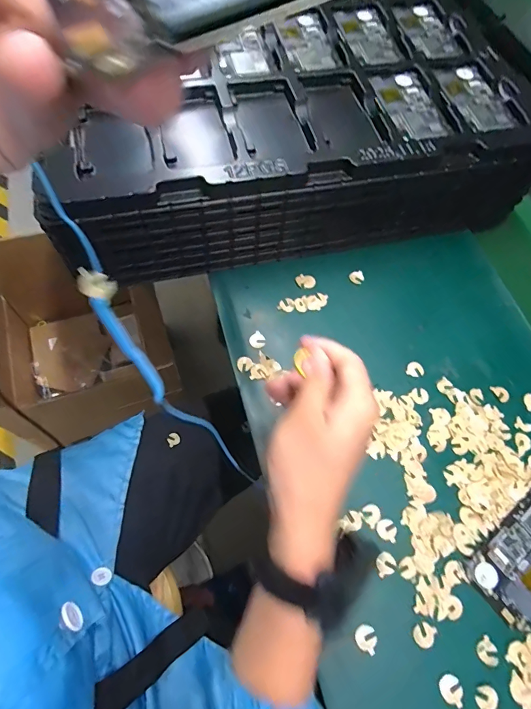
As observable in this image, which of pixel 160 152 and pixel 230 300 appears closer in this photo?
pixel 160 152

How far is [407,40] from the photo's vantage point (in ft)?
1.712

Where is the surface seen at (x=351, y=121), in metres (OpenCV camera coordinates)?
(0.106, -0.287, 0.495)

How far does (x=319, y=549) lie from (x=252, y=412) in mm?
180

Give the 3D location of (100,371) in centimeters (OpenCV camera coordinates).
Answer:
(-39.6, 4.0, 97.2)

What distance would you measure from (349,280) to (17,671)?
0.452 m

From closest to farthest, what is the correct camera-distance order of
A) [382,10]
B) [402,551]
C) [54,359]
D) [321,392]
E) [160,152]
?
1. [321,392]
2. [402,551]
3. [160,152]
4. [382,10]
5. [54,359]

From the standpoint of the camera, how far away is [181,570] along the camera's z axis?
91.7 centimetres

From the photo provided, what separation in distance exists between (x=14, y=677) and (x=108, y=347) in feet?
2.960

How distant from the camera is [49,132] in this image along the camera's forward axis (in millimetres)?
134

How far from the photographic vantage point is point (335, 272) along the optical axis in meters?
0.505

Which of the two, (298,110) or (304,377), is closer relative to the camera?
(304,377)

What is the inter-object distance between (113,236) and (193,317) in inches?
31.57

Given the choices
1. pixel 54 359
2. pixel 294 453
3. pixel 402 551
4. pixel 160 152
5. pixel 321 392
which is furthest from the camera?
pixel 54 359

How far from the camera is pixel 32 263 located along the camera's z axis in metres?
0.901

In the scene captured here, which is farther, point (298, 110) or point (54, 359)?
point (54, 359)

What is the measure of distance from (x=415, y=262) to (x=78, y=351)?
843 millimetres

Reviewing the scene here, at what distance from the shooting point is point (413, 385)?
0.446 meters

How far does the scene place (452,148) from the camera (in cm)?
42.4

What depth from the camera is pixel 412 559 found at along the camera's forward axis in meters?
0.371

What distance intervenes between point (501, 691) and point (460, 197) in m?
0.486

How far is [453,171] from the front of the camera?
17.48 inches

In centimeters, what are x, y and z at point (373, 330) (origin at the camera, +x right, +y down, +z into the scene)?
(12.7, -2.8, 47.6)
